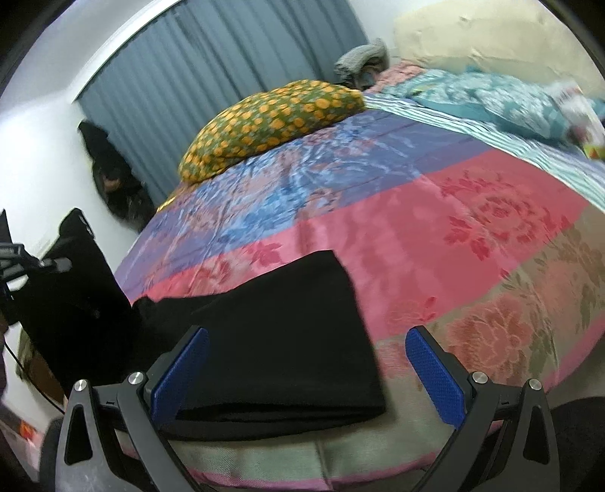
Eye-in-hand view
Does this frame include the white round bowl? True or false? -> false
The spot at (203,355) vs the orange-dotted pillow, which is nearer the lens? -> the spot at (203,355)
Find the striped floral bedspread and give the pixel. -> (435,234)
